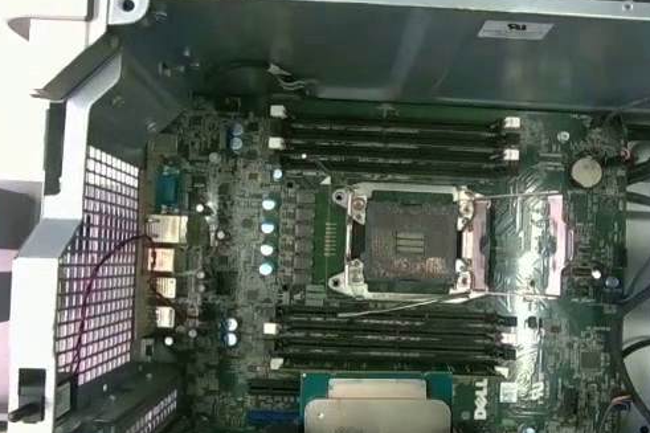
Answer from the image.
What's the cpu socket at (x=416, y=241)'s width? That'd be about 3.5 inches.
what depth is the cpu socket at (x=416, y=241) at Looks like 13.4 inches.
